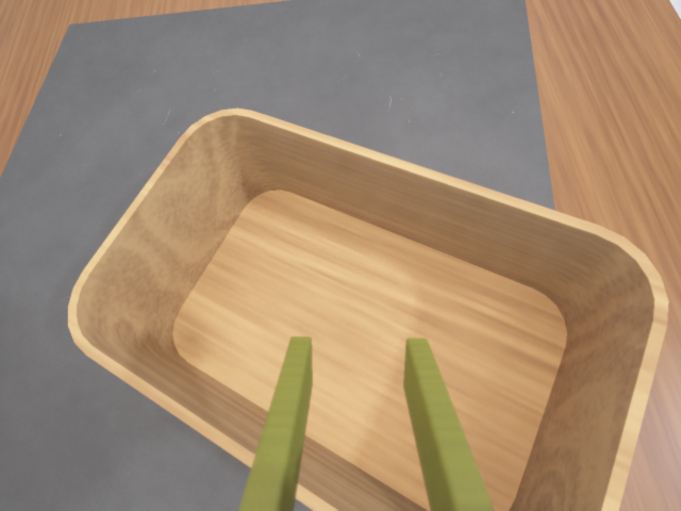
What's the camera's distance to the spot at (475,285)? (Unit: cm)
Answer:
Around 20.5 cm.
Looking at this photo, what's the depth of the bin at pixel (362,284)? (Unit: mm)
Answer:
Around 215 mm.
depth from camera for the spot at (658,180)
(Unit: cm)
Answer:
Around 21.4 cm.
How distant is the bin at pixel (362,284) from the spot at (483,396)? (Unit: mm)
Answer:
Around 85 mm.
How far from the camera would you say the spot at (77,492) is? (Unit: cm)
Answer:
Around 20.2 cm.
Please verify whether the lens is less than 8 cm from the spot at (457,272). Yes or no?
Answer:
No.
